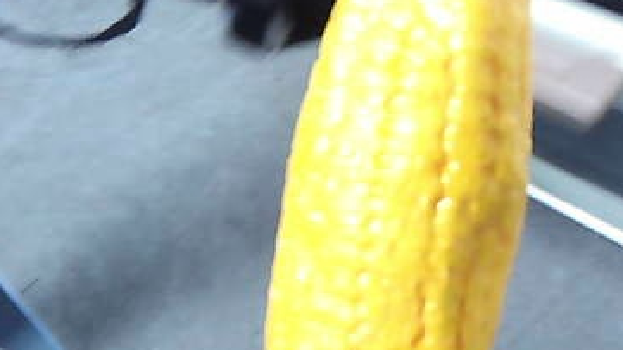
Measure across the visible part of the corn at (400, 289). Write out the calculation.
Actual size ~ 3.1 cm
Opposite edges: (274, 271), (501, 305)
Size in pixels = sqrt((501 - 274)**2 + (305 - 271)**2) = 230 px
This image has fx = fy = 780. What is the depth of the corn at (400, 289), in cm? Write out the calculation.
Distance from the camera = focal length * actual size / size in pixels = 780 * 3.1 / 230 = 10.5 cm
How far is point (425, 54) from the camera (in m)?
0.10
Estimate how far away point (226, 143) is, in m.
0.58
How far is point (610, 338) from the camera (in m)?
0.43
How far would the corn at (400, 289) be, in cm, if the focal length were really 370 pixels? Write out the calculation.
Distance from the camera = focal length * actual size / size in pixels = 370 * 3.1 / 230 = 5.0 cm
